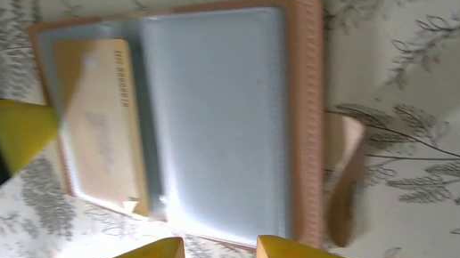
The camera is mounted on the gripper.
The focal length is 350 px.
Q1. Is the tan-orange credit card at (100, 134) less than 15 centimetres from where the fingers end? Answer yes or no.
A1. yes

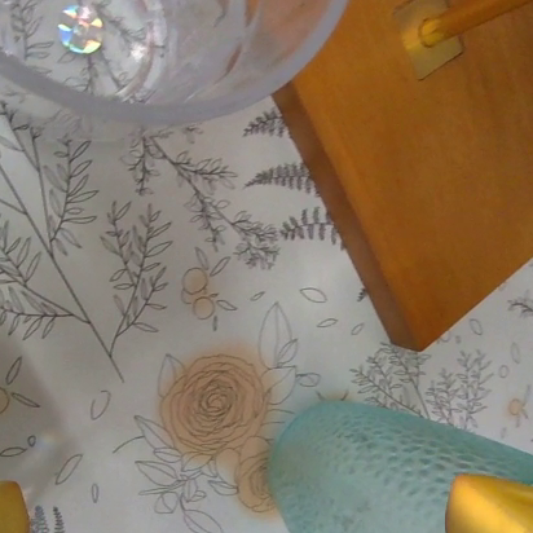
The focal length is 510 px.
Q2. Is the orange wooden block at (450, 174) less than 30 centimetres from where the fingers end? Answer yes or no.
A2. yes

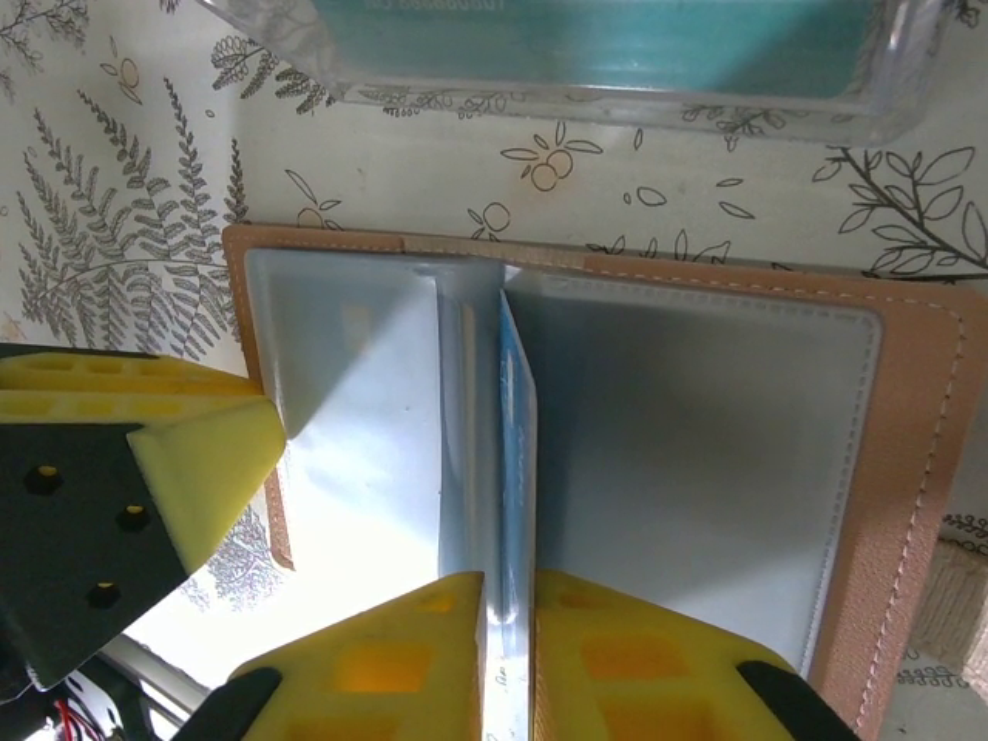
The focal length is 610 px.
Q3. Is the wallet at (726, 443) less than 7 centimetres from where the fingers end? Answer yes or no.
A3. yes

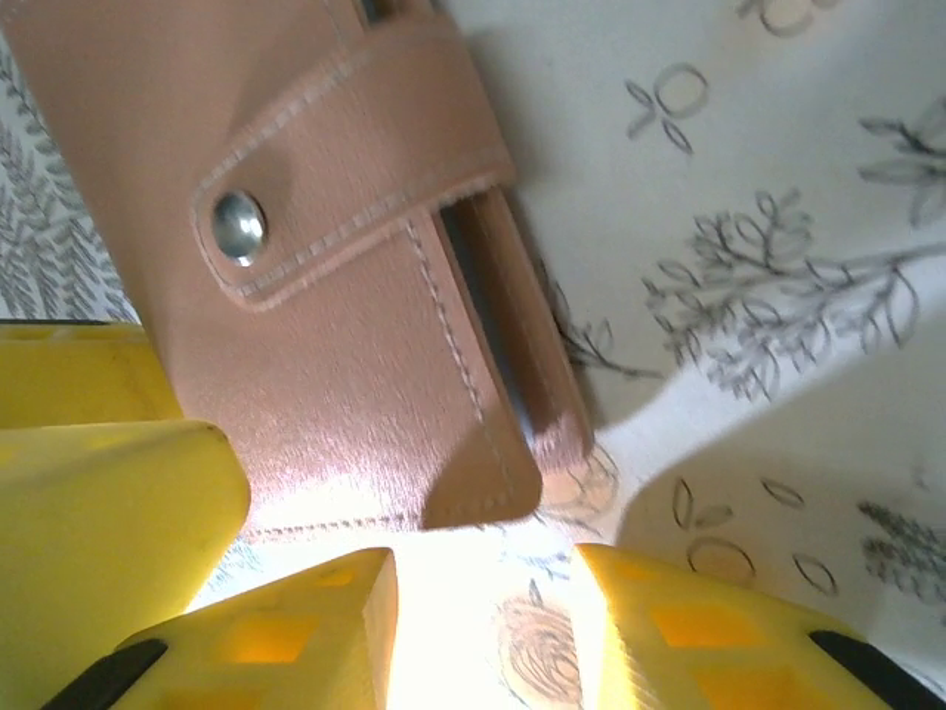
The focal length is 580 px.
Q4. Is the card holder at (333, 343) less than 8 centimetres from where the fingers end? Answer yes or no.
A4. yes

